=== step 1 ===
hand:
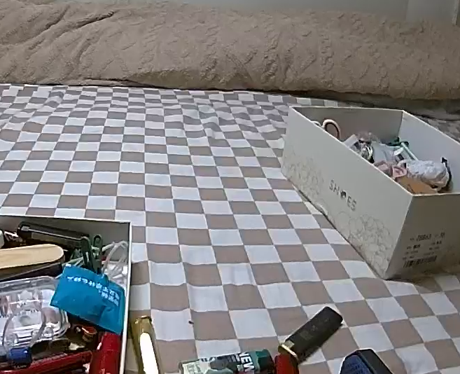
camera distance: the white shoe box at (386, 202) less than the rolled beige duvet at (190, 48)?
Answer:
yes
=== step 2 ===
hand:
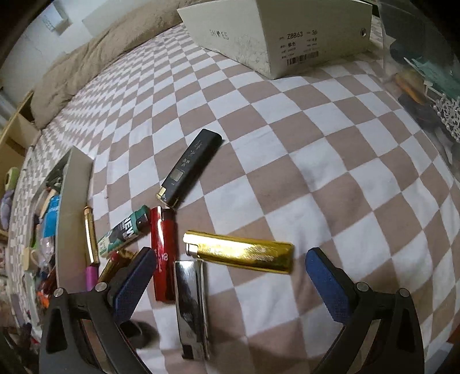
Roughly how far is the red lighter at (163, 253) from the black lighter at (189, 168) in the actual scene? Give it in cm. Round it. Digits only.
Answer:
7
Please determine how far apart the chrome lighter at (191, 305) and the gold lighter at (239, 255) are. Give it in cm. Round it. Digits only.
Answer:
5
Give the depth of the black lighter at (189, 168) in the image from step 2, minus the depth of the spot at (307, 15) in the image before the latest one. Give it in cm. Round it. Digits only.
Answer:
-109
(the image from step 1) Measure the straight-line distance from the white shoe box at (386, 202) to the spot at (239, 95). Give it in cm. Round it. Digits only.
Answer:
68
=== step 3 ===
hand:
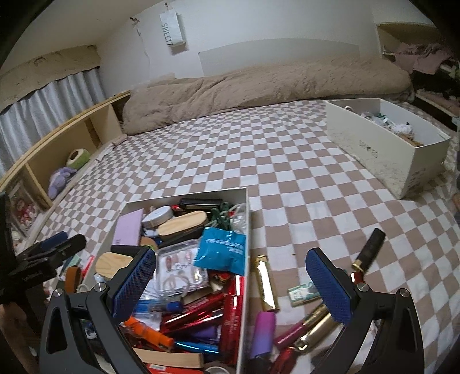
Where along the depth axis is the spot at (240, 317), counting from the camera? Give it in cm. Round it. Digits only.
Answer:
15
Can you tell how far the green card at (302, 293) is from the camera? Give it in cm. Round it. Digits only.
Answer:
18
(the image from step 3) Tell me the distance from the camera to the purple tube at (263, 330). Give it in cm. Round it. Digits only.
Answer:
15
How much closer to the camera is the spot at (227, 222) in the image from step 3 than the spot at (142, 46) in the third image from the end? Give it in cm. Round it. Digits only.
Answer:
83
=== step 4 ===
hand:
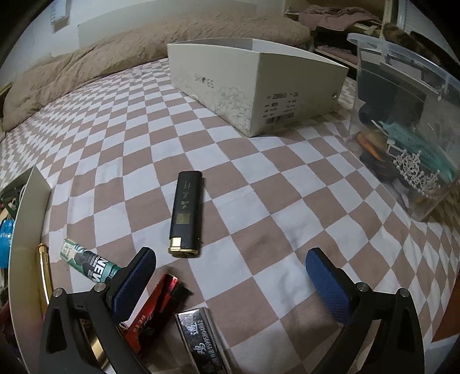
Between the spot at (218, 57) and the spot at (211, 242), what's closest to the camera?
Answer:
spot at (211, 242)
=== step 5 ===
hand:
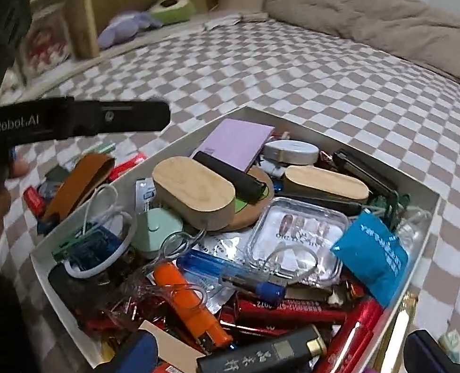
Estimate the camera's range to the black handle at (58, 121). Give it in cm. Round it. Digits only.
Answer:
11
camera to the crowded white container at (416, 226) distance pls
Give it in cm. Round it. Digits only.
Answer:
23
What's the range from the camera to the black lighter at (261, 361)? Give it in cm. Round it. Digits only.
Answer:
15
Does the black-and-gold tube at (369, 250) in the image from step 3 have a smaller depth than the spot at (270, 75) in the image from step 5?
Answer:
yes
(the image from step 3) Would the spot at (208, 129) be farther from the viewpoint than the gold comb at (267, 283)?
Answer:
yes
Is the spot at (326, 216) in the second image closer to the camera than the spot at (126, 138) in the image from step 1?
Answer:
yes
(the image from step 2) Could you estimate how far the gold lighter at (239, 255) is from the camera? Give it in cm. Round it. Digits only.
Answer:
11
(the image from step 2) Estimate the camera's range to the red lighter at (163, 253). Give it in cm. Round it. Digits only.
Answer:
13
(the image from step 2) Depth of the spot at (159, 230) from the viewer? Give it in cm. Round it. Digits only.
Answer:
14
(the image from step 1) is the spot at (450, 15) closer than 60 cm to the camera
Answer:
no
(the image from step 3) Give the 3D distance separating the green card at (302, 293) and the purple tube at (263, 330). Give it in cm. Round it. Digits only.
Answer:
6
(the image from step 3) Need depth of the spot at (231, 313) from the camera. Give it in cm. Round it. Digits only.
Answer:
16
